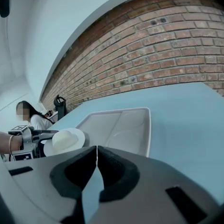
### Give me the range from the camera to the tray at pixel 122,129. A rough figure will do. Say it as you would aloud.
two hundred thirty-eight millimetres

### Range to point 89,91? A rough figure will do. Say it as you would aloud.
eight hundred thirty-three millimetres

### How far from the camera would you say point 72,73 is? A rough figure will do. Say it as you would aloud.
seven hundred eighty-one millimetres

### the depth at point 148,59? A rough figure will do. Say it as you would aloud.
four hundred thirty-one millimetres

### What distance separates the tray at pixel 122,129 from point 129,91? A rough figure will do. Say it as you would aloud.
four hundred seventy-three millimetres

### Can you tell me which is farther away, point 129,91 or point 142,53?
point 129,91

### Is the camera more than 2000 millimetres away from point 91,93?
nope

### Point 148,59 is how far from point 142,53? A rough figure will do. Say it as you would aloud.
fifty-four millimetres

